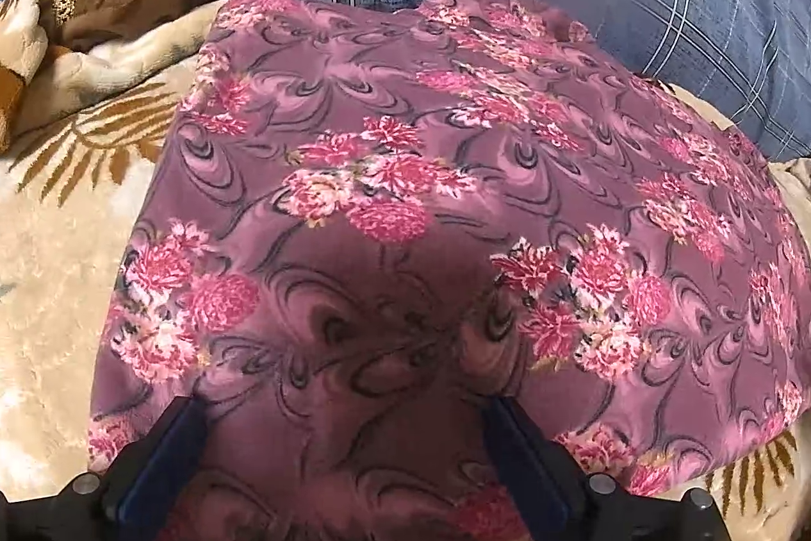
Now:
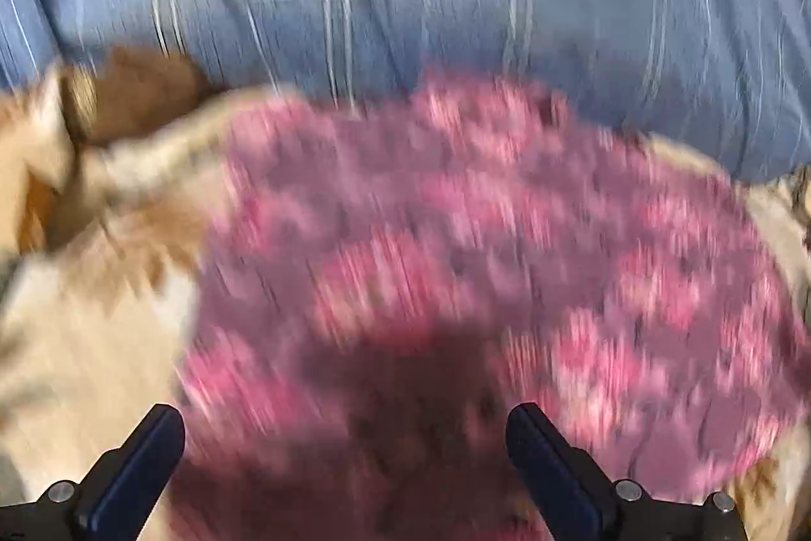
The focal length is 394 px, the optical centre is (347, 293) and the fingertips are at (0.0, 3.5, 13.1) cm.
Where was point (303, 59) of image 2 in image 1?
out of view
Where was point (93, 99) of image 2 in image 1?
out of view
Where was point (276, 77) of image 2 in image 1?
out of view
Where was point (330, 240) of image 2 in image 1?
[314, 127]
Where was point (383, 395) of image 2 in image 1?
[363, 299]
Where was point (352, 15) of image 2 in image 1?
out of view
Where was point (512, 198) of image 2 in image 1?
[527, 106]
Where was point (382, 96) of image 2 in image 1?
[385, 4]
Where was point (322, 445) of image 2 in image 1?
[284, 357]
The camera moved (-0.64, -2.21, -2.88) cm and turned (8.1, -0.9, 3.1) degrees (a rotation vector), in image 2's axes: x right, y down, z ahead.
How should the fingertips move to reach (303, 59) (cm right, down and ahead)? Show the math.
Same point in image 1: out of view, so can't triangulate
Depth by eye ≈ 26.5 cm
Right of the camera ≈ -3.4 cm
Down from the camera ≈ -18.1 cm
From the fingertips = (right, down, depth) - fingertips = (-3.4, -18.1, 26.5) - (0.0, 3.5, 13.1) = (-3.4, -21.6, 13.4) cm
If I closed now, would that point be between the fingertips? no
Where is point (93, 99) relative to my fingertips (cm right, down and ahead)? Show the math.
Same point in image 1: out of view, so can't triangulate
Depth by eye ≈ 21.2 cm
Right of the camera ≈ -18.1 cm
Down from the camera ≈ -13.8 cm
From the fingertips = (right, down, depth) - fingertips = (-18.1, -13.8, 21.2) - (0.0, 3.5, 13.1) = (-18.1, -17.3, 8.1) cm
If I closed now, would that point be between the fingertips? no
